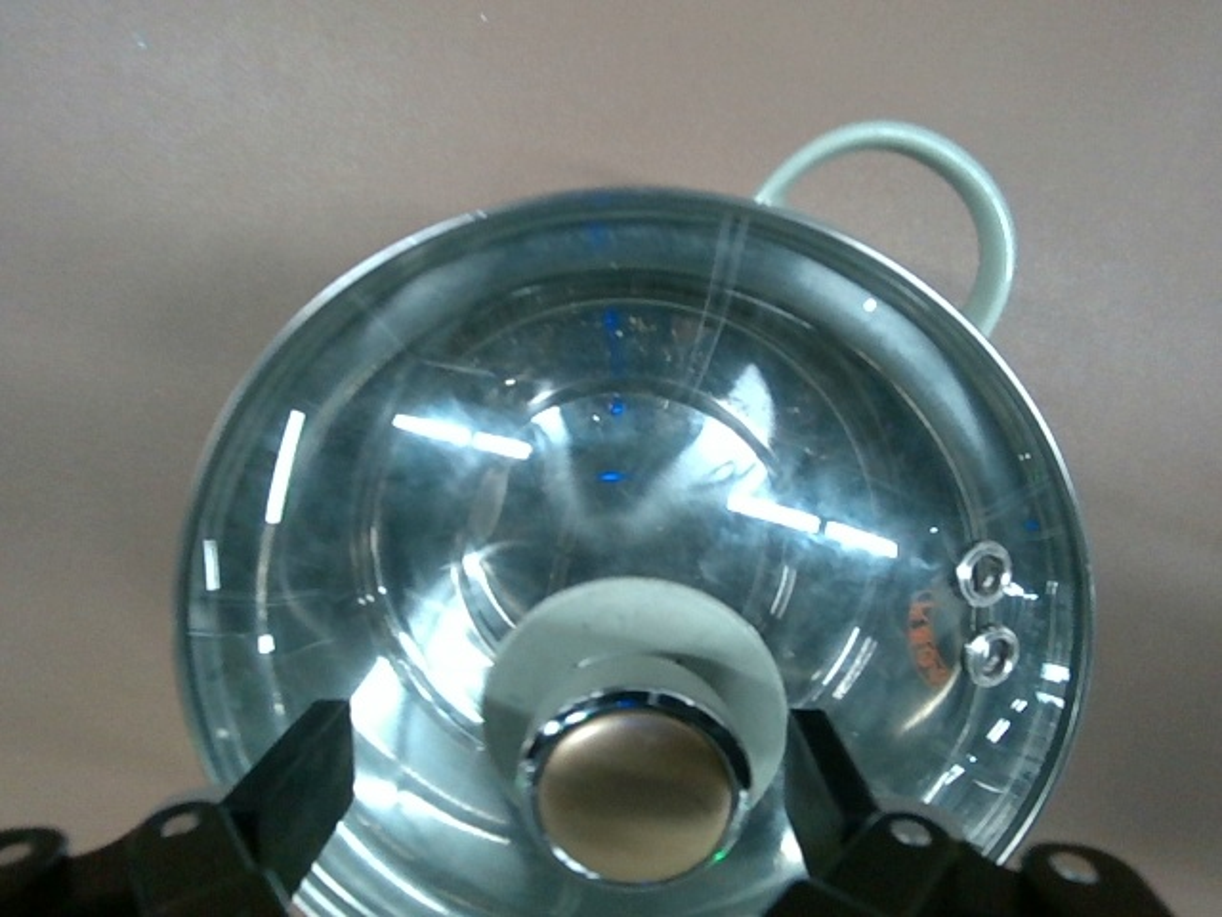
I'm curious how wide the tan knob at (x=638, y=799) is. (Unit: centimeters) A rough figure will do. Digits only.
3
